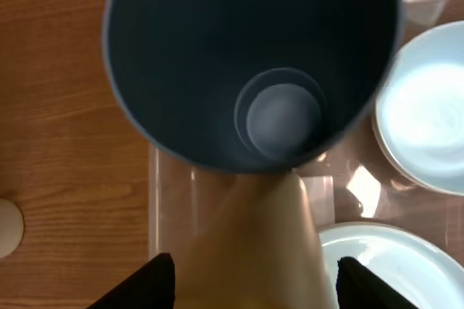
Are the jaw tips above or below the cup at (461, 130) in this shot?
Below

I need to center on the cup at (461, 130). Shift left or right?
Right

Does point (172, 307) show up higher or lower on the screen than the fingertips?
Lower

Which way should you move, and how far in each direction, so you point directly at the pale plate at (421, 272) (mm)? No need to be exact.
Right by 135 millimeters; down by 114 millimeters

